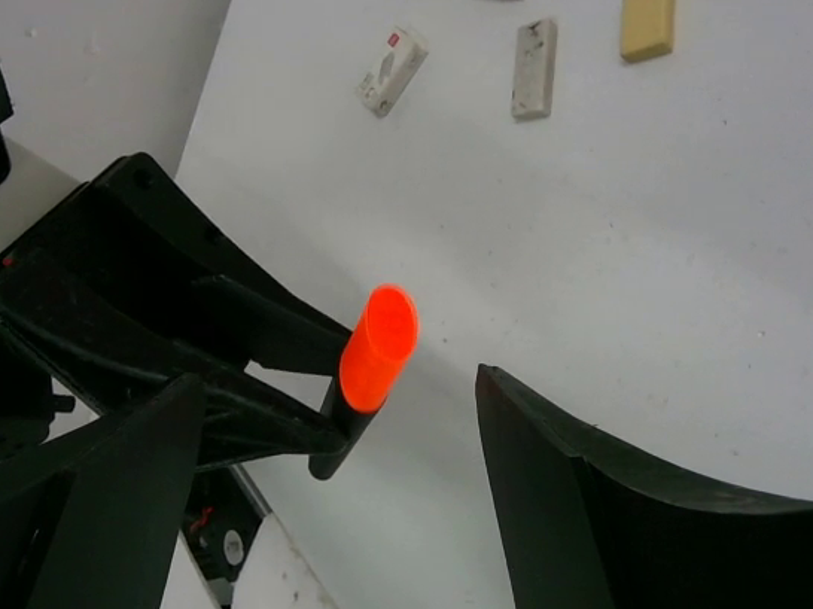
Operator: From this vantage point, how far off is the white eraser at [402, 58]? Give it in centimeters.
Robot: 40.9 centimeters.
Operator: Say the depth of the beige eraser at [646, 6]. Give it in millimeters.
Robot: 287 millimeters.
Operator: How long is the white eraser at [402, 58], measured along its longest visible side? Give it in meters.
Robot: 0.060 meters.
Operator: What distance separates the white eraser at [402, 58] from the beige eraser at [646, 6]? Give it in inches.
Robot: 6.6 inches.
